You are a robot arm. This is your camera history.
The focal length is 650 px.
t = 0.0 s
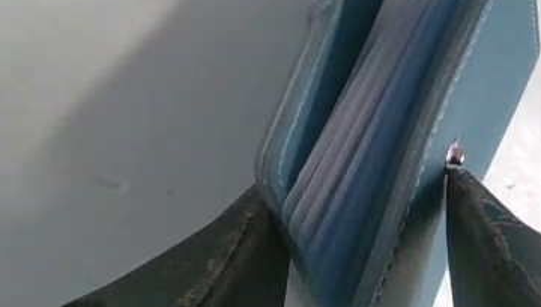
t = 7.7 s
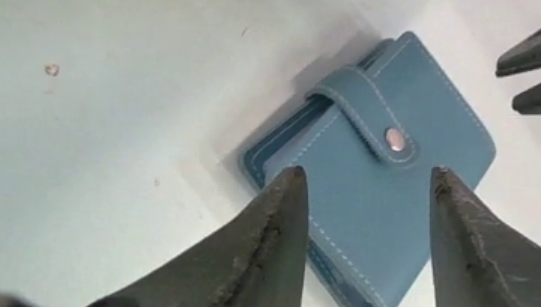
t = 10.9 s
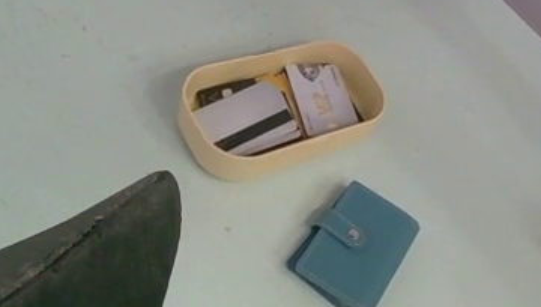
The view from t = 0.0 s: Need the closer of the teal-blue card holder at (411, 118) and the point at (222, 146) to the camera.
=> the teal-blue card holder at (411, 118)
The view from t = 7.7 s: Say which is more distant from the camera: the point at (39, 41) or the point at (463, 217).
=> the point at (39, 41)
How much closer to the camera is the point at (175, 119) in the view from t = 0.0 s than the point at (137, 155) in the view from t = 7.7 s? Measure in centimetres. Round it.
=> 6 centimetres
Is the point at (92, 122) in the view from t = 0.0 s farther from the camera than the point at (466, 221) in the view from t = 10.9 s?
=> no
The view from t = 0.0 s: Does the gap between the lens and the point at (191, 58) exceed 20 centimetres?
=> no
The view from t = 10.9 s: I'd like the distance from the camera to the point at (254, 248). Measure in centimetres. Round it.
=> approximately 54 centimetres
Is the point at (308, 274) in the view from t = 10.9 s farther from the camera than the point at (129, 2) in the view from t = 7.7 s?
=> yes
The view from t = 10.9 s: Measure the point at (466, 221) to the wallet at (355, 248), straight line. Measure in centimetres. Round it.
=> approximately 14 centimetres
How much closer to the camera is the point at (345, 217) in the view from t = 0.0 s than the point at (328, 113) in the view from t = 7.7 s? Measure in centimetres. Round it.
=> 12 centimetres
